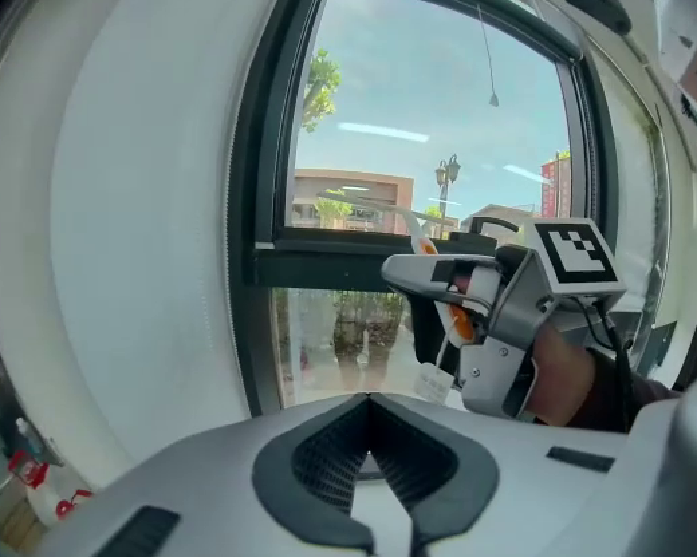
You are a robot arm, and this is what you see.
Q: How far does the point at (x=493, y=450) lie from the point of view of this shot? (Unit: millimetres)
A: 42mm.
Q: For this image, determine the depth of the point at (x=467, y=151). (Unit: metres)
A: 0.397m.
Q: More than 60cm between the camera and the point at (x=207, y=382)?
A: No.
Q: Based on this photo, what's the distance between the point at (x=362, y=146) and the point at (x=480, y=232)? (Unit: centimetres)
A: 30.6cm.
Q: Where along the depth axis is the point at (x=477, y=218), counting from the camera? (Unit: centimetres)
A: 37.9cm.
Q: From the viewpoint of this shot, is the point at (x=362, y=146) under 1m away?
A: Yes.
